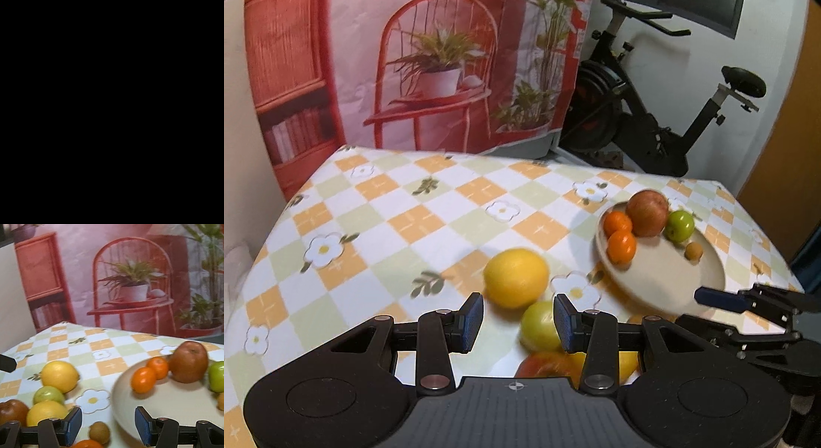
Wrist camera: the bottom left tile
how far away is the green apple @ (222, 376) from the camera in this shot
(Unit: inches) approx. 8.5 in
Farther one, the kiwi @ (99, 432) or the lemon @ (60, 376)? the lemon
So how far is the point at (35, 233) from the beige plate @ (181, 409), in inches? approx. 35.1 in
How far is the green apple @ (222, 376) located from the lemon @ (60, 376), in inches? approx. 9.4 in
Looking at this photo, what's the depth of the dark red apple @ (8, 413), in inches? approx. 7.3 in
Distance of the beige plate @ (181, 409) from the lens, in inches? approx. 8.7 in
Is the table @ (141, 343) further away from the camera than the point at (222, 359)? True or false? true
